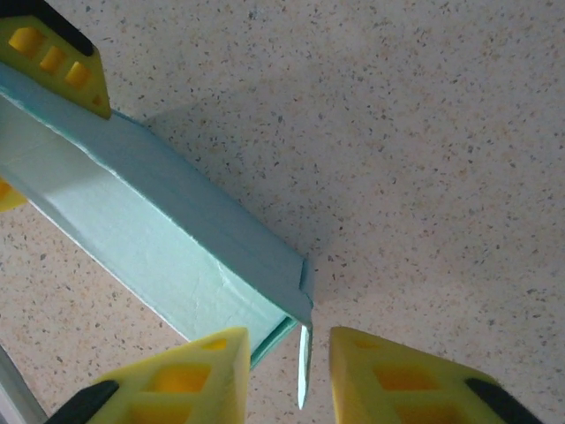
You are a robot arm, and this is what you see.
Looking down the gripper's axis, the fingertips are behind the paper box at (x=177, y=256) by 1.9 in.
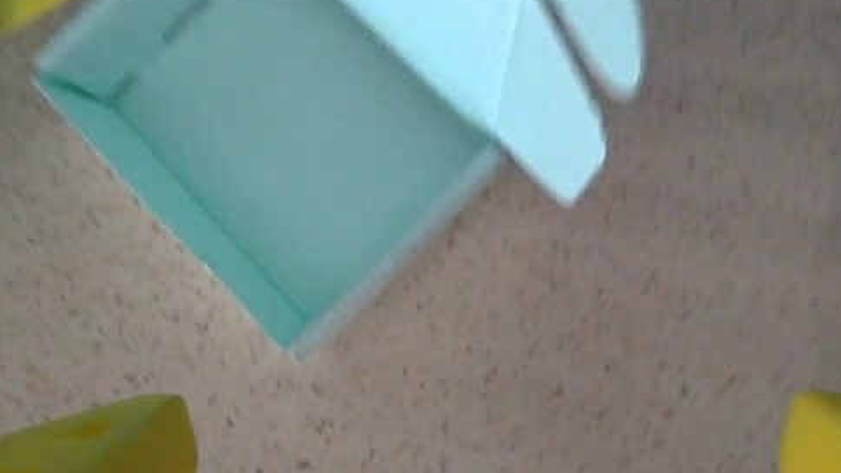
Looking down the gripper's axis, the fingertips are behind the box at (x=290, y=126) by 7.7 in.
